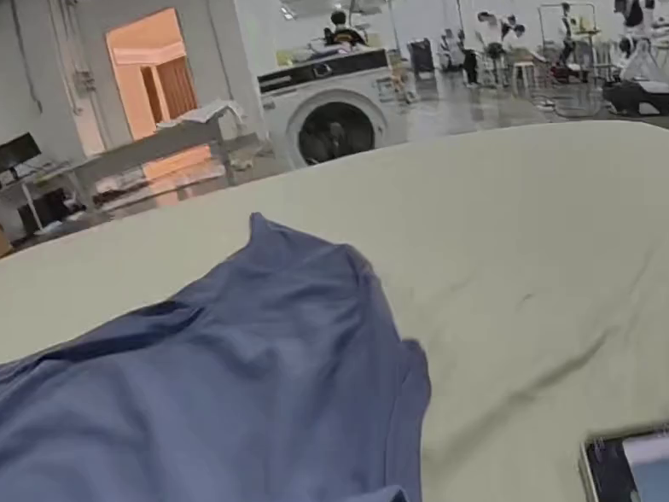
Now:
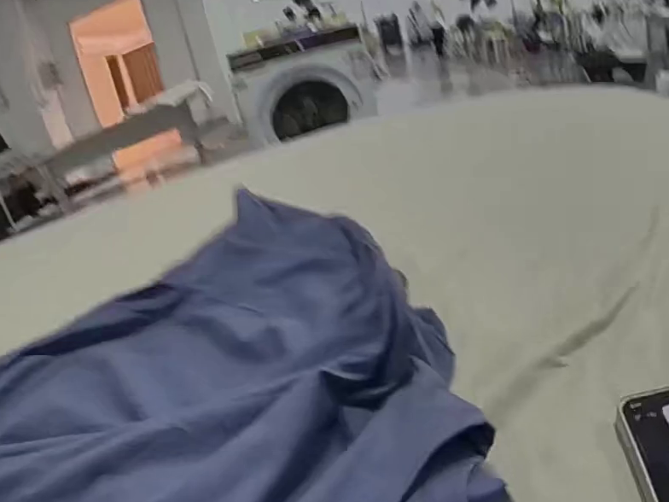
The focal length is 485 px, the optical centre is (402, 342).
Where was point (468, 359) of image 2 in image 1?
[447, 391]
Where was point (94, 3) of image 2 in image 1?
[130, 15]
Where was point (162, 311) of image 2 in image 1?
[174, 327]
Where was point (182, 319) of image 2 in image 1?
[191, 336]
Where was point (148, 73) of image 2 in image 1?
[182, 86]
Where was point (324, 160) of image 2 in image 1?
[340, 189]
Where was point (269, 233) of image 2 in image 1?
[279, 258]
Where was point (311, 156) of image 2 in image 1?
[328, 185]
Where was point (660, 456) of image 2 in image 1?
[615, 493]
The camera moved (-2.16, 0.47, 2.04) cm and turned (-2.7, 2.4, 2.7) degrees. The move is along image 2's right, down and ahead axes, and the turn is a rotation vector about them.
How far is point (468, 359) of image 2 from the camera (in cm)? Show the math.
Match in image 1: (447, 391)
Lens distortion: small
Corrected for the turn = (447, 391) rotated by (2.7, -2.4, -2.7) degrees = (428, 366)
Shift in x = 428 - 468 = -40 px
Pixels from centre = 428 - 402 = 26 px
Depth = (focal length * move right - pixels from centre * move ahead) / shift = (485 * (-2.16) - 26 * 2.04) / (-40) = (-1047.6 - 53.04) / (-40) = -1100.64 / (-40) = 27.5 cm
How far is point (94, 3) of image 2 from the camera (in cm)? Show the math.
Match in image 1: (130, 15)
Lens distortion: too large to triangulate
Depth by eye ~ 463.3 cm
